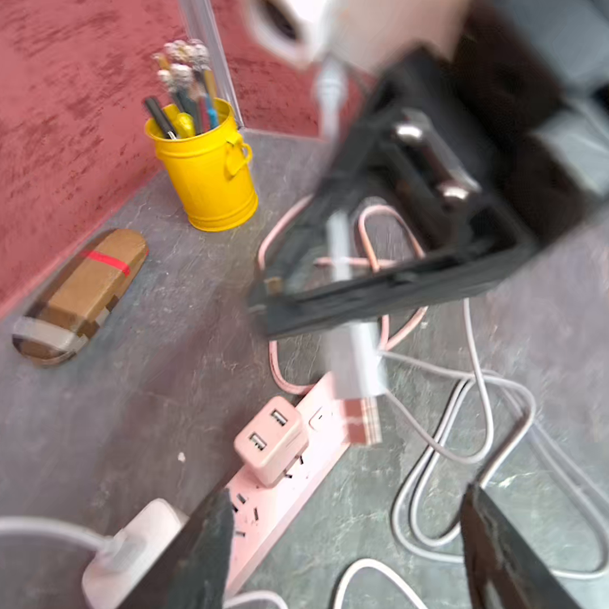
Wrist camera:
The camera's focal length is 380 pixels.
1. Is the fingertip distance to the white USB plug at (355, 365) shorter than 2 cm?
Nope.
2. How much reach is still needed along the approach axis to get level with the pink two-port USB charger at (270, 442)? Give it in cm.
Around 10.8 cm to go.
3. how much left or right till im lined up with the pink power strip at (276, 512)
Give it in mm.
I'd say 45 mm left.
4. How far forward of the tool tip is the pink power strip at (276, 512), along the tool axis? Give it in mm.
Approx. 100 mm.
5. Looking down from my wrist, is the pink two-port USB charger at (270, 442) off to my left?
Yep.
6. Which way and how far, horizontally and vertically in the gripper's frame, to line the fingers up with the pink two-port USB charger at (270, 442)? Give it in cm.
It's 4.6 cm left and 9.6 cm down.
